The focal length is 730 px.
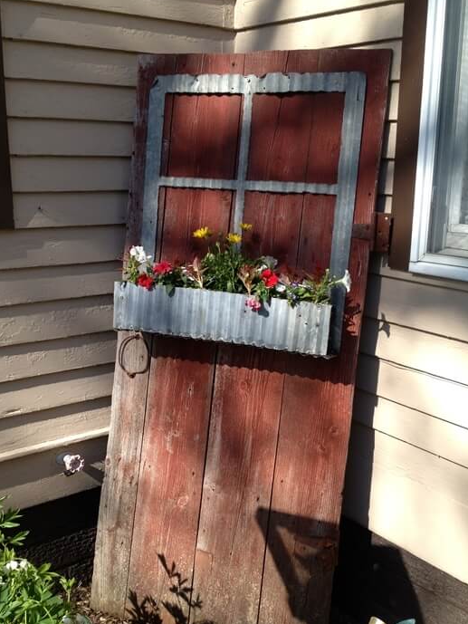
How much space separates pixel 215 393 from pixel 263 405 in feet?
0.68

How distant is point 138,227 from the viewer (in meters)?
3.05

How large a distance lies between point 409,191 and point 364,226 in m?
0.20

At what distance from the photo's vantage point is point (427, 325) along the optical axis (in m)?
2.60

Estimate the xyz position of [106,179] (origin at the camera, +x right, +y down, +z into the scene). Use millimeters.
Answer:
(-535, -554, 3083)

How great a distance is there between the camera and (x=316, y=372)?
2723 mm

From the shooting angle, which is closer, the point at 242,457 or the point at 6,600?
the point at 6,600

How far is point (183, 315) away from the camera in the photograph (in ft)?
8.92

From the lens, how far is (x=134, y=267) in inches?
111

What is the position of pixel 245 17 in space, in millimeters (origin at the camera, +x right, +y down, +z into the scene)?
(52, -1285, 3228)

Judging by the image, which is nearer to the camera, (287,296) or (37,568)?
(287,296)

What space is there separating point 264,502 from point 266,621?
0.46 metres

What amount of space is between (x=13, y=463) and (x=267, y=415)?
1072 mm

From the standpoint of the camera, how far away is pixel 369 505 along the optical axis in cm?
288

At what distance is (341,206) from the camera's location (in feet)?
8.73

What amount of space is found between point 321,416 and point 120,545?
1072 mm

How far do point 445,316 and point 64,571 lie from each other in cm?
201

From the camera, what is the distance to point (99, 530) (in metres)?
3.13

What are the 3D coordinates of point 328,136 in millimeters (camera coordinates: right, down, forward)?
(346, -644, 2698)

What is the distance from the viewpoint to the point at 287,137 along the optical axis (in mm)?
2771
